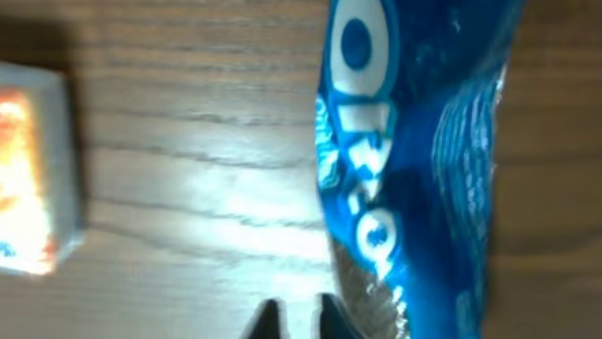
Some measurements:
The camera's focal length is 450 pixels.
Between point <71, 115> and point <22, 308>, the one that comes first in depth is point <71, 115>.
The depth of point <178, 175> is 17 centimeters.
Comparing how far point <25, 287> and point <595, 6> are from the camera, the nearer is point <595, 6>.
